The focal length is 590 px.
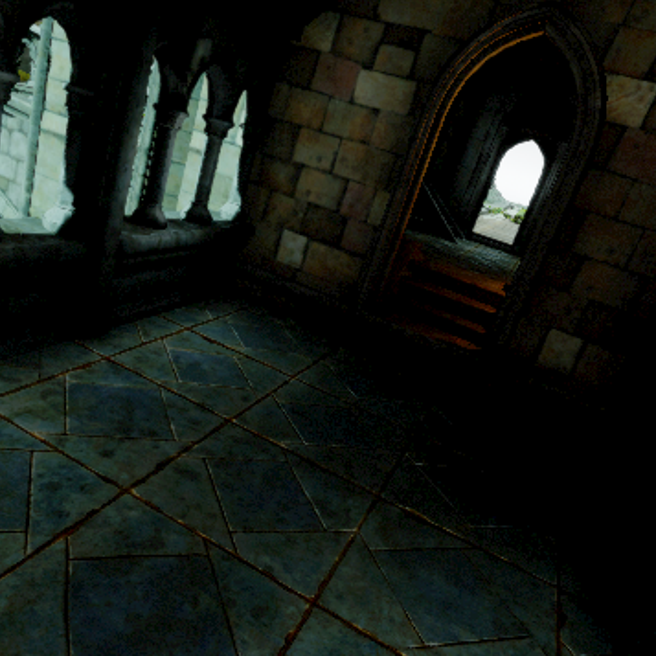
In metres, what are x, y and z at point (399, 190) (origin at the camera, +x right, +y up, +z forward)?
(0.85, 1.71, 7.47)

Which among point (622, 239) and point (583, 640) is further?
point (622, 239)

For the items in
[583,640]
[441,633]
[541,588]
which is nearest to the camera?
[441,633]

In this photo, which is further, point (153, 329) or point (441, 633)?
point (153, 329)

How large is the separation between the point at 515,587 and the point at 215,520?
209cm

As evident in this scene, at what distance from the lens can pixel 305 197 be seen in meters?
8.02

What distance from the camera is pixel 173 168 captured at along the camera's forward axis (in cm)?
849

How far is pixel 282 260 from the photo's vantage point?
8.32 m

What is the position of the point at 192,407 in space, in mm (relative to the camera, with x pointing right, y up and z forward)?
(-1186, -681, 4956)

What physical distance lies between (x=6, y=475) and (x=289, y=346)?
12.9ft

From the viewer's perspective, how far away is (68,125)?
4935mm

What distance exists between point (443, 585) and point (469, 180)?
11.6 meters

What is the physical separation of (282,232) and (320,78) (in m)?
2.04

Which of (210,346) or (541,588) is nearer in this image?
(541,588)

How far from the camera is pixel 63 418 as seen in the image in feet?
13.8

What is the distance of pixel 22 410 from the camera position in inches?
162

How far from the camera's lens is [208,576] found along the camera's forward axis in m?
3.26

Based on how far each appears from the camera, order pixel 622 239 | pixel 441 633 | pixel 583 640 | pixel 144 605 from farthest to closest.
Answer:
1. pixel 622 239
2. pixel 583 640
3. pixel 441 633
4. pixel 144 605

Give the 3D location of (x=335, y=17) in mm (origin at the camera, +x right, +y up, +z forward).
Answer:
(55, 3863, 7434)

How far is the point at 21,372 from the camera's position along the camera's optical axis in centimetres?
459

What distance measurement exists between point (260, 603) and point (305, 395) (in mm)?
2803

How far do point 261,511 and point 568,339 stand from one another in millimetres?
4786

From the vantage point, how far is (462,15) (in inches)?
274
